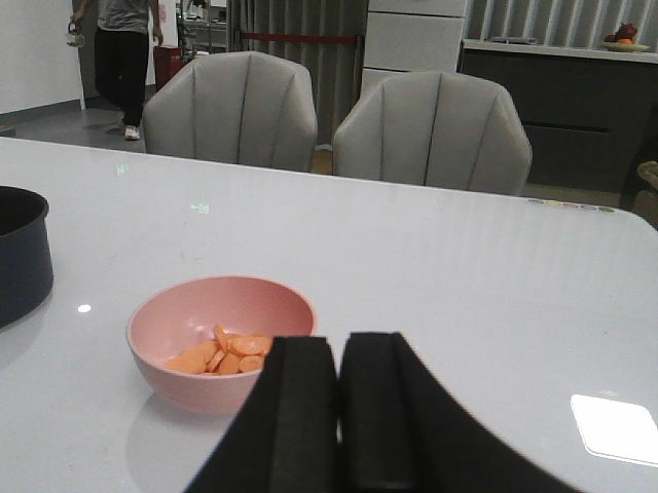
The straight-line distance between the gripper tips and the bowl at x=26, y=266 is 421 millimeters.
